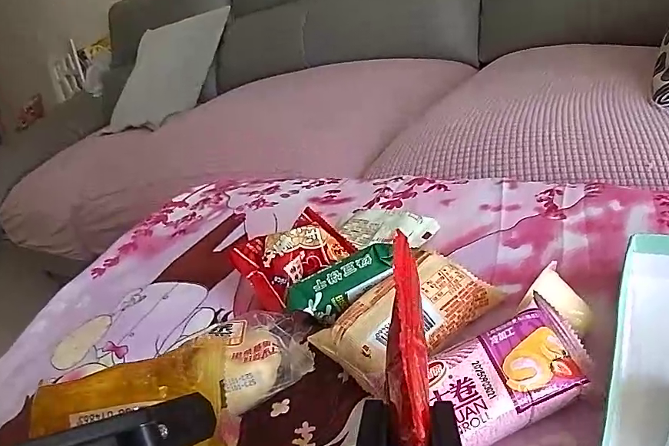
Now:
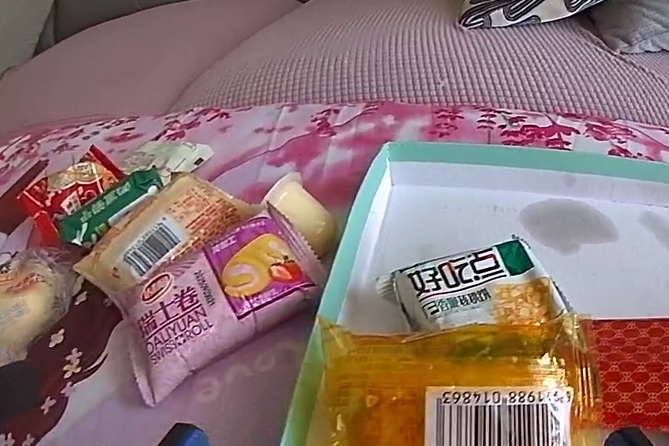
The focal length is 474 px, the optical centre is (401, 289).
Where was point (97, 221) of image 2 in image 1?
[334, 292]
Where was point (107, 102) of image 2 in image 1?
[291, 158]
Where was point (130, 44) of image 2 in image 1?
[307, 101]
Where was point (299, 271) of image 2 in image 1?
[576, 366]
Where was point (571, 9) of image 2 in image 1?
out of view
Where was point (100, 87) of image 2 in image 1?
[283, 143]
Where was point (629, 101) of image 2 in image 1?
out of view
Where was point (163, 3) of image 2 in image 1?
[333, 62]
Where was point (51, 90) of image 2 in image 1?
[226, 141]
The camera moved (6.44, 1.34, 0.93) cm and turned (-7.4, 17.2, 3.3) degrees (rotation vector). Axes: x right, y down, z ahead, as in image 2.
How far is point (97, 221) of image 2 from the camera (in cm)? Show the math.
Same point in image 1: (334, 292)
Lens distortion: too large to triangulate
Depth by eye ≈ 24.5 cm
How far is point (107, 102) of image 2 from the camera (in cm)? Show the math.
Same point in image 1: (291, 158)
Lens distortion: too large to triangulate
Depth by eye ≈ 50.3 cm
